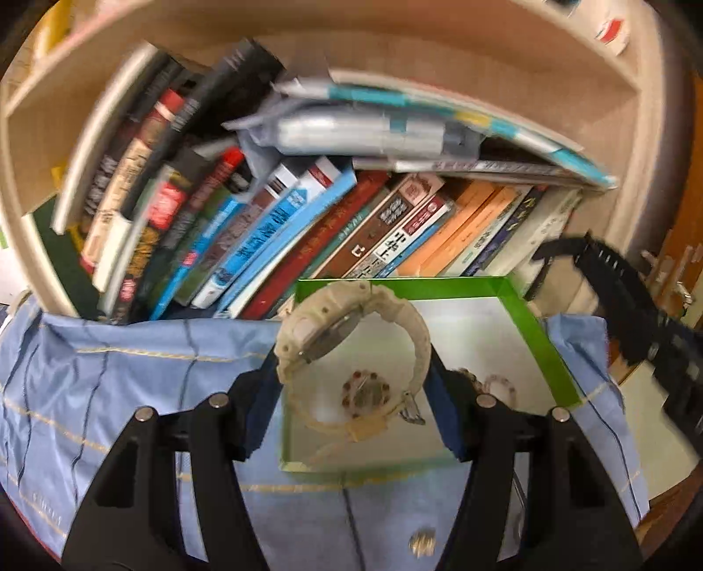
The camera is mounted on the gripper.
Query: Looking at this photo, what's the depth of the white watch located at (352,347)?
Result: 31.6 centimetres
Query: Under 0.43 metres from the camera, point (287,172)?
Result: yes
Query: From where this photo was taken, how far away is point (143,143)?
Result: 18.1 centimetres
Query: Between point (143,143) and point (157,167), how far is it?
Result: 4.4 centimetres
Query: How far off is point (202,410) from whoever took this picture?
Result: 6.6 centimetres
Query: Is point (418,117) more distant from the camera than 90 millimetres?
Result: yes
